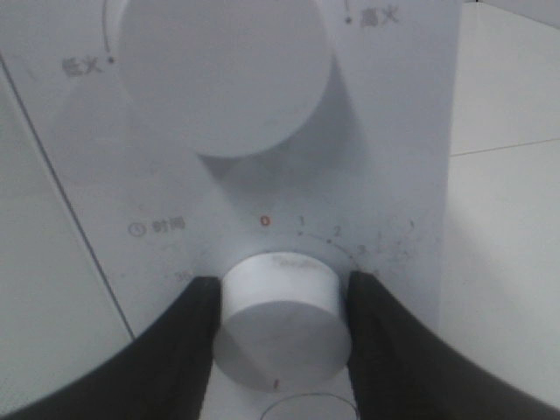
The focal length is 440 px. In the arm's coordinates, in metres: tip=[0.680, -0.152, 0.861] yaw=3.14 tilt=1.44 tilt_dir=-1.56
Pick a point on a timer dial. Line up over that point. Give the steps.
Timer dial: at (223, 71)
Where the gripper would land: (280, 307)
Offset right in the image ≈ -0.002 m
Offset up in the image ≈ -0.015 m (measured parallel to the ground, though from here the point appears above the landing spot)
Image right, in the arm's axes = (cos(yaw), sin(yaw)) = (cos(3.14), sin(3.14)) = (-1.000, 0.002)
Image up, in the arm's axes = (-sin(yaw), cos(yaw)) = (-0.002, -1.000)
Move = offset right * image right + offset up * image up = -0.002 * (-1.000, 0.002) + (-0.015) * (-0.002, -1.000) = (0.002, 0.015) m
New position = tip + move = (0.680, -0.152) + (0.002, 0.015) = (0.682, -0.137) m
Length of the move = sqrt(0.002^2 + 0.015^2) = 0.015 m
Lined up to begin with (within 0.02 m)? 0.015 < 0.02, so yes
